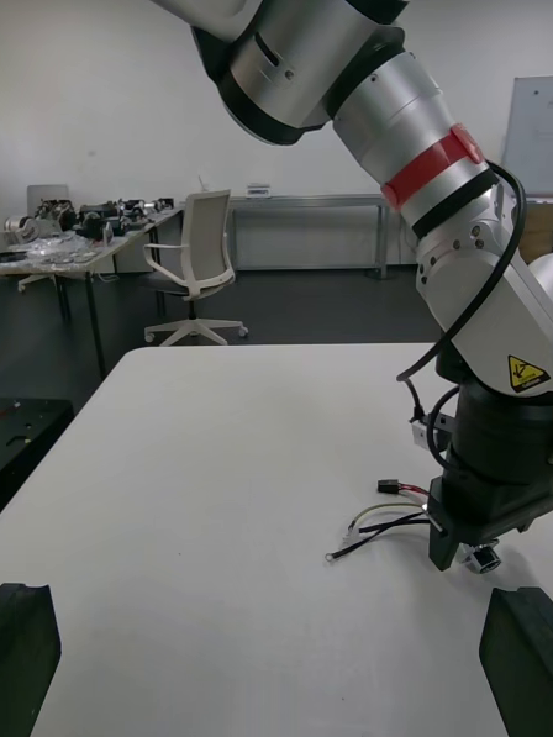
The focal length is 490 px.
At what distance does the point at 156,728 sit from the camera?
34.5cm

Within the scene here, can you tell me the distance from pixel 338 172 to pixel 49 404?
12.408 ft

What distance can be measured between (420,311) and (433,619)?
3.680m

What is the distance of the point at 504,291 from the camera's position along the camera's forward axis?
0.317 metres

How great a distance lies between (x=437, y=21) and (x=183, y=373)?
4.672 metres

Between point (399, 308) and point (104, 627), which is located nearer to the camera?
point (104, 627)

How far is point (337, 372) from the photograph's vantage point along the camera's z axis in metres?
0.938

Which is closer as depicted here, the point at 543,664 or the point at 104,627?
the point at 543,664

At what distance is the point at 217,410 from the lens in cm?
80.1

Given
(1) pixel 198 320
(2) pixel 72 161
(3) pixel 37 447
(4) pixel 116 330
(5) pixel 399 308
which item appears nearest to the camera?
(3) pixel 37 447

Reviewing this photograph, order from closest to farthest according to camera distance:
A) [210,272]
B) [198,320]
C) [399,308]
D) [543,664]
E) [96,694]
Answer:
[543,664] < [96,694] < [210,272] < [198,320] < [399,308]

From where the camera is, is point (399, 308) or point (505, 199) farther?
point (399, 308)

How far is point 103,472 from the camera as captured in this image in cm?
64.5

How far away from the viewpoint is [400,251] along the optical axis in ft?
16.738

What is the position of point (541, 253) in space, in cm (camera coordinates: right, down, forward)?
(249.2, -108.2, 453.4)

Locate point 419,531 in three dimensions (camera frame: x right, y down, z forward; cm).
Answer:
(15.4, 17.7, 52.5)

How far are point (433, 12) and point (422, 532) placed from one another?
4.991 m

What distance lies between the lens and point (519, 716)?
8.5 centimetres

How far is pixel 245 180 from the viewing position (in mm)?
4817

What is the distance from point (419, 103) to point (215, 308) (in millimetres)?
3758

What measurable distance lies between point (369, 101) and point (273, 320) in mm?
3410

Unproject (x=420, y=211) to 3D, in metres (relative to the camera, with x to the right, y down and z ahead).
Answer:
(0.104, -0.114, 0.351)

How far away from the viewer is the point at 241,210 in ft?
15.900
